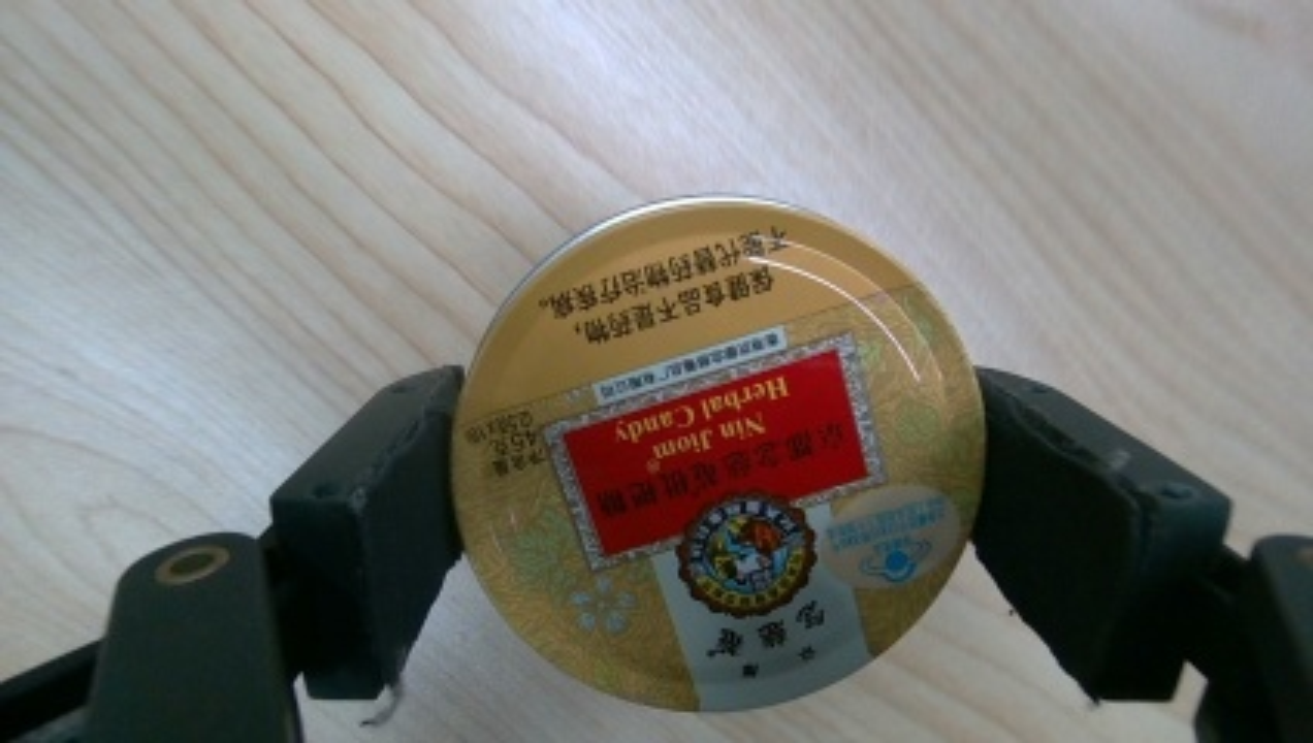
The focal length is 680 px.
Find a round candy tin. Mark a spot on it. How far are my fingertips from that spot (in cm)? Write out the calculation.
Where the fingertips would meet: pixel (708, 410), depth ≈ 11.2 cm
Round candy tin: pixel (716, 456), depth ≈ 7.4 cm
Forward = object depth − fingertip depth = 7.4 − 11.2 = -3.8 cm
Right of the fingertips ≈ -0.2 cm
Down from the fingertips ≈ 0.3 cm
Straight-line distance = √(forward² + right² + down²) = √((-3.8)² + (-0.2)² + 0.3²) = 3.8 cm
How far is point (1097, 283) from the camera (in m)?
0.13
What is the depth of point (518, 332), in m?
0.07
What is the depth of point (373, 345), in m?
0.12
